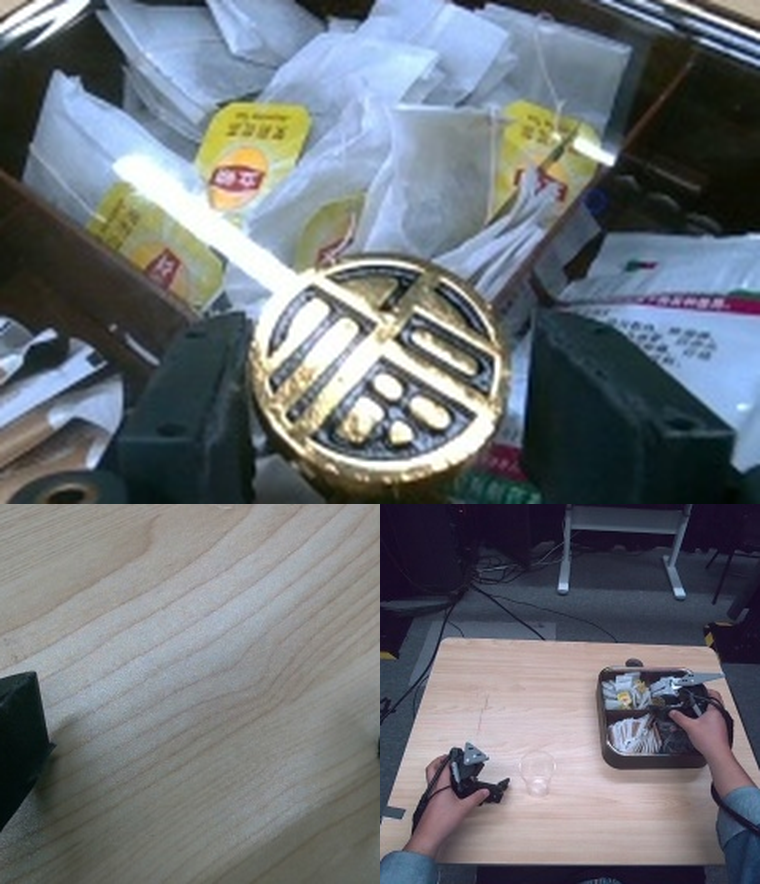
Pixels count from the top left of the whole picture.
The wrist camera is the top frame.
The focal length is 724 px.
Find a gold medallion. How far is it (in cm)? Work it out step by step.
Pixel: (380, 369)
Edge pixels: (255, 403), (497, 342)
Apparent span = √((497 − 255)² + (403 − 342)²) = 250 px
Real span ≈ 3.2 cm
Distance from the camera = focal length × real span ÷ apparent span = 724 × 3.2 ÷ 250 = 9.3 cm
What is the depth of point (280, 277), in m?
0.141
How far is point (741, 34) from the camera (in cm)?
15.7
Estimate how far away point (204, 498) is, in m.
0.070
